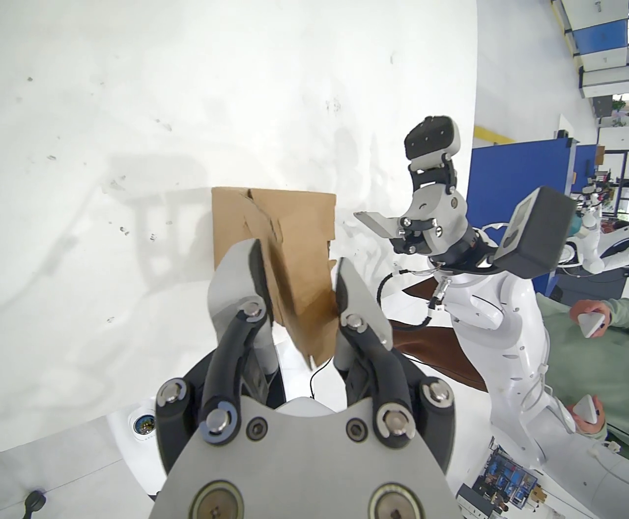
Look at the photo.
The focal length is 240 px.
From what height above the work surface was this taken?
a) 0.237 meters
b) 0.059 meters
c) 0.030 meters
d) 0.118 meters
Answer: a
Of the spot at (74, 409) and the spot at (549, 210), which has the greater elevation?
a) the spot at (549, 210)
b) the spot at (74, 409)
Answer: a
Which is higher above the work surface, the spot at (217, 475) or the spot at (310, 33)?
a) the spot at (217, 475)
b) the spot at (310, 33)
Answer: a
